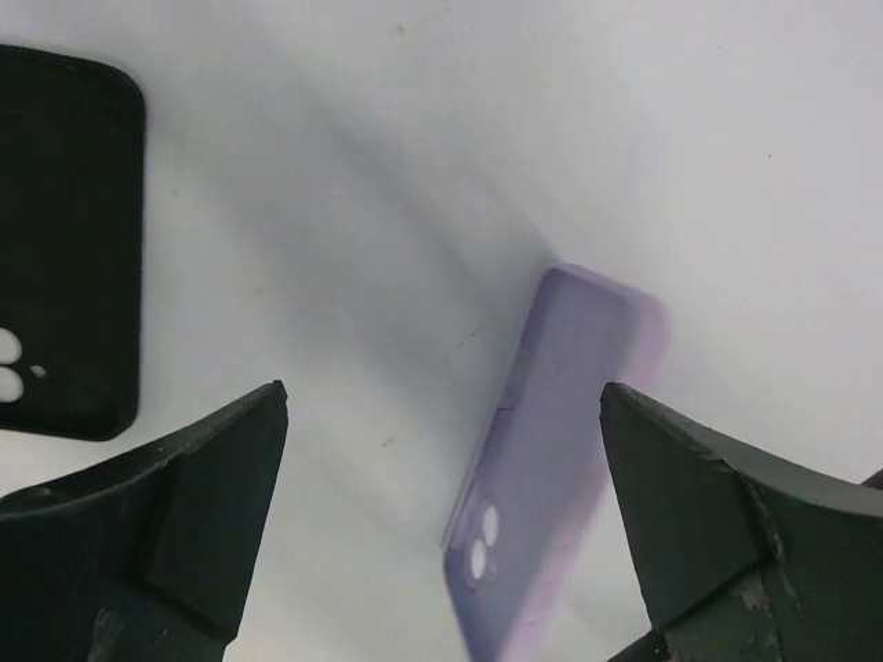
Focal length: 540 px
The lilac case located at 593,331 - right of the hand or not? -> Yes.
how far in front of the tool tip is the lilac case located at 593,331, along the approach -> 6.6 centimetres.
